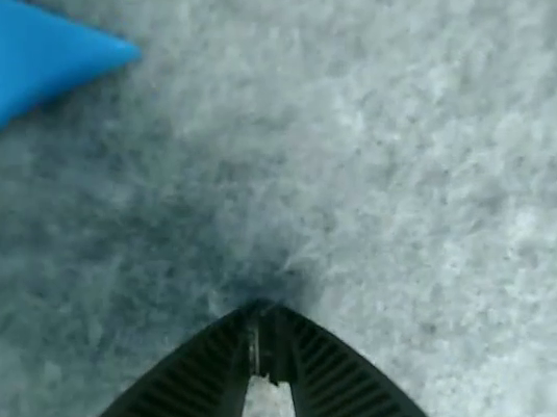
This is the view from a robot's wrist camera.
**Question:** what depth is the spot at pixel (156,168) at
**Answer:** 112 millimeters

**Question:** Which is the more faraway one, the spot at pixel (521,45) or the spot at pixel (407,406)?
**Answer:** the spot at pixel (521,45)

**Question:** Depth reading at the spot at pixel (94,248)?
**Answer:** 114 millimeters

**Question:** How far away does the spot at pixel (469,401) sit from the point where this was shot?
**Answer:** 117 millimeters

**Question:** What's the z-distance of the spot at pixel (378,37) from the camera?
**Answer:** 108 millimeters

